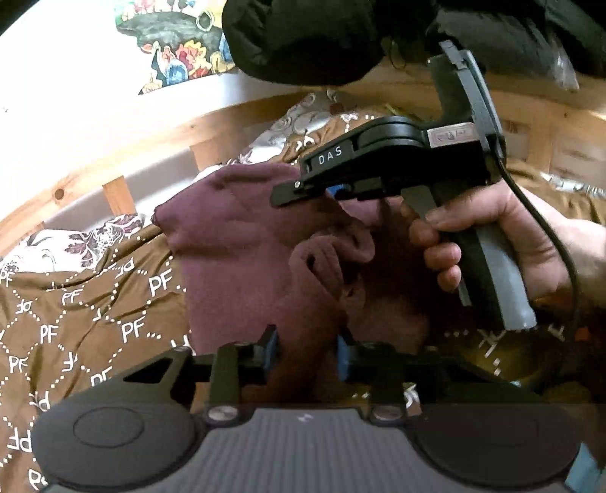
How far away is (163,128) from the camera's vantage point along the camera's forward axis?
0.426 meters

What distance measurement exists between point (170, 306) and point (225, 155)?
354mm

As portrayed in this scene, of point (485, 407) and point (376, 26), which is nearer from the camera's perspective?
point (485, 407)

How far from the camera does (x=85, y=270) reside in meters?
0.325

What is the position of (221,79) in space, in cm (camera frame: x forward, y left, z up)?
(50.3, 18.6, 40.5)

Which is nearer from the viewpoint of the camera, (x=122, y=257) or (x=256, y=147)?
(x=122, y=257)

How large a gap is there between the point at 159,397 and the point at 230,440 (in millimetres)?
26

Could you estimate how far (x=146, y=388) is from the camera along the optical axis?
0.211ft

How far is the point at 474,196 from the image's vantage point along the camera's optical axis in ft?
0.437

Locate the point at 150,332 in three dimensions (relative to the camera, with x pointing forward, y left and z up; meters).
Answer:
(0.262, 0.165, -0.073)

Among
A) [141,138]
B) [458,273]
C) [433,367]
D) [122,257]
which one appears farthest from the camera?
[141,138]

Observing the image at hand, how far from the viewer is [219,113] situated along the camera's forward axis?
1.565 ft

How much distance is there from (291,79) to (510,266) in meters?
0.373

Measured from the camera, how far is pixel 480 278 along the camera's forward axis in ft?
0.467

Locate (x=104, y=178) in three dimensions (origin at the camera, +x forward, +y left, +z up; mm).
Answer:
(386, 356, 151)

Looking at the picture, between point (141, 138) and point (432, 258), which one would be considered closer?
point (432, 258)

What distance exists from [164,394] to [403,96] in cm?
59.4

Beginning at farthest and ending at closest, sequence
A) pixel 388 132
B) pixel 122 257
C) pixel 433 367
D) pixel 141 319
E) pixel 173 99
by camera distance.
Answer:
pixel 173 99 > pixel 122 257 > pixel 141 319 > pixel 388 132 > pixel 433 367

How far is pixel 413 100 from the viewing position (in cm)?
45.4

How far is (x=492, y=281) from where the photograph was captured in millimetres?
137

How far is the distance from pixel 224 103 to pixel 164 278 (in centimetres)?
43.6

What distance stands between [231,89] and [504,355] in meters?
0.667

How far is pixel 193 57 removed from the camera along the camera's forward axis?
443 millimetres
